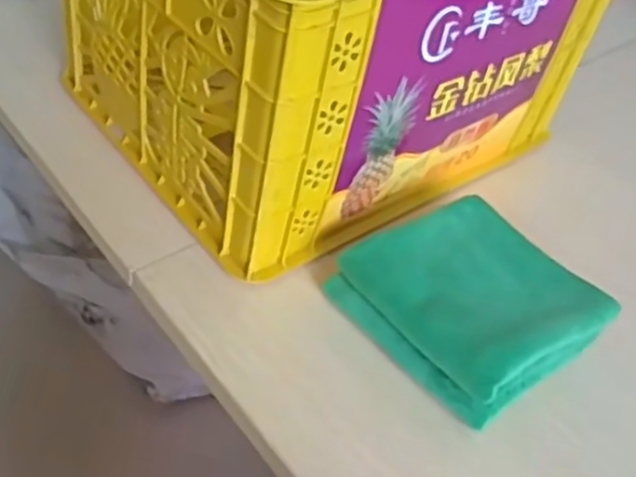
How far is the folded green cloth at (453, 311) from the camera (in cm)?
61.4
